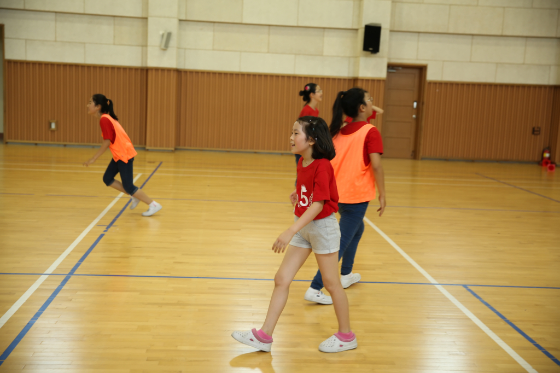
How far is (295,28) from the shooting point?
12188 millimetres

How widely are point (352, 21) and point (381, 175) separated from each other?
986cm

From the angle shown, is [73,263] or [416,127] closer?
[73,263]

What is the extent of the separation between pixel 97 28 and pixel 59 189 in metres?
6.33

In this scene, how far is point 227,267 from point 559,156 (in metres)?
11.8

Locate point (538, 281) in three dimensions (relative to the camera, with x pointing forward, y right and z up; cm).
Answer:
(391, 206, -76)

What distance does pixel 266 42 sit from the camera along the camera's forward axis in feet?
39.9

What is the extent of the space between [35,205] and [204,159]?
553 centimetres

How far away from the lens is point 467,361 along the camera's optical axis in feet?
8.49

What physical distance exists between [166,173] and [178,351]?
21.1 feet

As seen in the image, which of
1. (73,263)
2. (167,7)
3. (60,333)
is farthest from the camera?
(167,7)

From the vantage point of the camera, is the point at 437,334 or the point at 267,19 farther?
the point at 267,19

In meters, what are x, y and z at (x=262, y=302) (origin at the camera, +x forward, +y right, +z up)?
(3.27, -0.12, -0.77)

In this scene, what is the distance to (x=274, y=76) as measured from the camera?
12.4m

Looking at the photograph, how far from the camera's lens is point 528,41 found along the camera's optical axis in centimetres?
1252

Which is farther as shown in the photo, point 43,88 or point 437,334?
point 43,88

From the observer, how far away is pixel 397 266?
13.7 ft

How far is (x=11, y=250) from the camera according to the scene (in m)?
4.09

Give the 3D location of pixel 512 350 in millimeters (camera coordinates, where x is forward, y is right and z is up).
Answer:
(2707, 1282, -902)

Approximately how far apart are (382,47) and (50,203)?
28.8ft

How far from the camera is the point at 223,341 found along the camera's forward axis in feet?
8.89

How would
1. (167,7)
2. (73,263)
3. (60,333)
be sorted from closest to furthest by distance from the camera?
(60,333) → (73,263) → (167,7)

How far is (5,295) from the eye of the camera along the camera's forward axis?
3.13 meters
